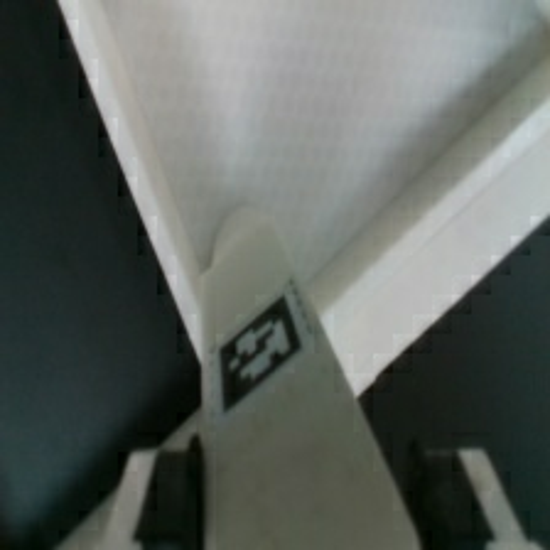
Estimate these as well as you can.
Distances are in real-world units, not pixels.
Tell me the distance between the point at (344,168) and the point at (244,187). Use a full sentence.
The point at (244,187) lies at a distance from the point at (344,168) of about 4.7 cm.
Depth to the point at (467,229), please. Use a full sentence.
The z-distance from the camera to the point at (467,229) is 16.2 cm.
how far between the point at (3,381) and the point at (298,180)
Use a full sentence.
Between the point at (3,381) and the point at (298,180), the distance is 14.6 cm.
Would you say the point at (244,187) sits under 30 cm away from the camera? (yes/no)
yes
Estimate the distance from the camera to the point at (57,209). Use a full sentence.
The point at (57,209) is at a depth of 16.9 cm.
